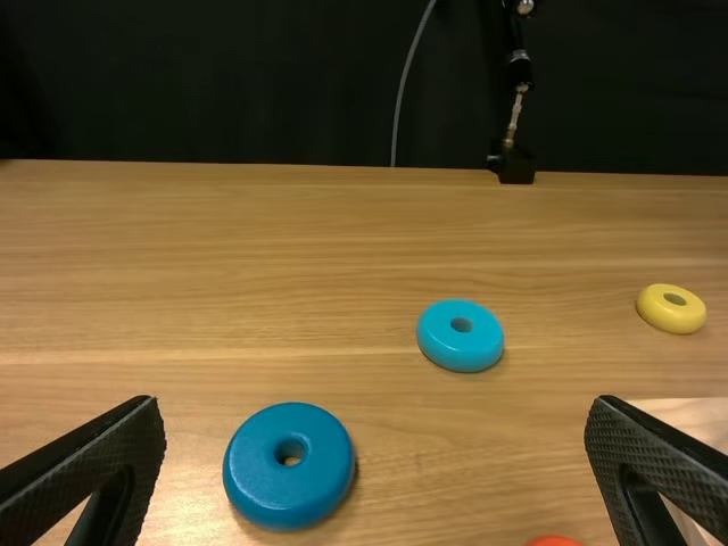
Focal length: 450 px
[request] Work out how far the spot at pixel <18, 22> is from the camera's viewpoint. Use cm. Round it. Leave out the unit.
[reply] 56
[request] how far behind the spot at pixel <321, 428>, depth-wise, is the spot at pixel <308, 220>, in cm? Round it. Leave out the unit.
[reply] 24
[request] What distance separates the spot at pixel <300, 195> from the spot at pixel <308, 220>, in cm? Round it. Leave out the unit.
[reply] 6
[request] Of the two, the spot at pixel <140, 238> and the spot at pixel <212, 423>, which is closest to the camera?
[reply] spot at pixel <212, 423>
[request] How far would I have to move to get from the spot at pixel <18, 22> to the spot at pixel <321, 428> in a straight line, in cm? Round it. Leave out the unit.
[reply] 67
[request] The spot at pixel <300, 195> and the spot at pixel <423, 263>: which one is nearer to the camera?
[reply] spot at pixel <423, 263>
